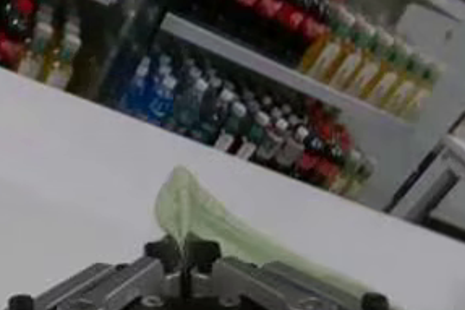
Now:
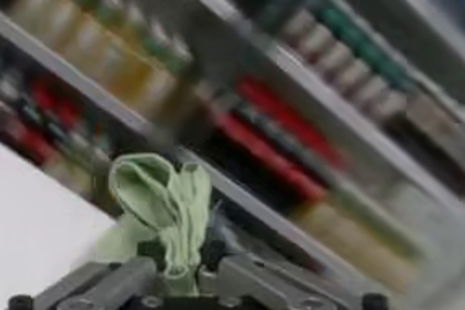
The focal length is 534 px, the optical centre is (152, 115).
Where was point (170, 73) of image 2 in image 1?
out of view
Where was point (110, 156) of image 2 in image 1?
[83, 38]
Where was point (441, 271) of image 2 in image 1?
[461, 88]
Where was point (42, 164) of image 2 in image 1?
[12, 64]
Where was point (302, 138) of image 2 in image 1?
out of view
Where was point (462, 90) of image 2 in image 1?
out of view
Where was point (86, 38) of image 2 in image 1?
out of view
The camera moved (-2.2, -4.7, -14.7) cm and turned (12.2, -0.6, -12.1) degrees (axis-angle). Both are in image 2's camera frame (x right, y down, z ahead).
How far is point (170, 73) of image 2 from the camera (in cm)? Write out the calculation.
In image 1: out of view, so can't triangulate
Depth by eye ≈ 136.8 cm
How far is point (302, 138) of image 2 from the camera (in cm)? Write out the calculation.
In image 1: out of view, so can't triangulate
Depth by eye ≈ 148.2 cm
